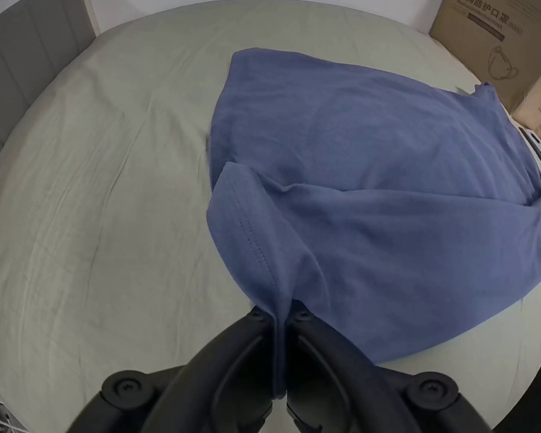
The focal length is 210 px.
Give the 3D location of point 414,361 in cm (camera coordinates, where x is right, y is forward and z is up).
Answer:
(11.3, 12.0, -11.8)

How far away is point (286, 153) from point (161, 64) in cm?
28.4

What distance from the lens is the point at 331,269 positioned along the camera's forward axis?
142 mm

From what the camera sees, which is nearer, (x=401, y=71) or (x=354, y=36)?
(x=401, y=71)

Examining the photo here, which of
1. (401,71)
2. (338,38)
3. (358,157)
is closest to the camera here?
(358,157)

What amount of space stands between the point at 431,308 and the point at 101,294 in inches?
10.45

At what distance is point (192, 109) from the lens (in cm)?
21.0

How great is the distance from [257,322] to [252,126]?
0.570 feet

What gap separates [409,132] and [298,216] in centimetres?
18.1

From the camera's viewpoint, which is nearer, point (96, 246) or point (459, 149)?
point (96, 246)

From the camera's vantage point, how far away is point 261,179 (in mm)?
165

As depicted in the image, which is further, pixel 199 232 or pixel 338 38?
pixel 338 38

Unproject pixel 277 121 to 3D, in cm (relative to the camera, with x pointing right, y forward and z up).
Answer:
(0.6, 20.1, 9.6)

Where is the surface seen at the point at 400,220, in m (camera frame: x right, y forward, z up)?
(0.106, 0.154, -0.004)

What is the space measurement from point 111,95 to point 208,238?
11.56 inches

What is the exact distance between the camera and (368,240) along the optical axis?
0.494ft

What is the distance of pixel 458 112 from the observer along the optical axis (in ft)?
0.804

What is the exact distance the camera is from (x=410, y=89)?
0.834ft

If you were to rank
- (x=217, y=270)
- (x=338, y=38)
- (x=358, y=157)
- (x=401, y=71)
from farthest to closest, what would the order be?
(x=338, y=38)
(x=401, y=71)
(x=358, y=157)
(x=217, y=270)

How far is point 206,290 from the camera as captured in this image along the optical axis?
138mm

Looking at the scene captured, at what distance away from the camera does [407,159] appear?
0.612ft

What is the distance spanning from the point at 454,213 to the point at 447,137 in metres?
0.133

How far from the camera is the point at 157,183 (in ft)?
0.563
